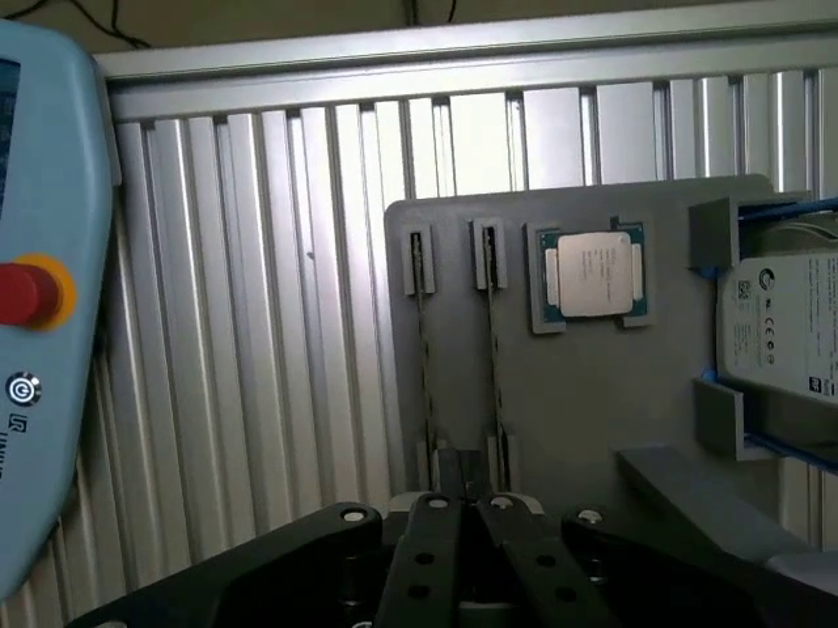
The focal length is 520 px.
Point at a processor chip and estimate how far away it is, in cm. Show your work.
Position in the image: (597, 287)
Opposite edges: (597, 232), (597, 315)
Span in the image = 315 − 232 = 83 px
Physical span ≈ 4.3 cm
Depth = focal length × physical span ÷ span in the image = 520 × 4.3 ÷ 83 = 26.9 cm
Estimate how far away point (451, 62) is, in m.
0.280
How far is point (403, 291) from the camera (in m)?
0.278
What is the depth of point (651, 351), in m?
0.278
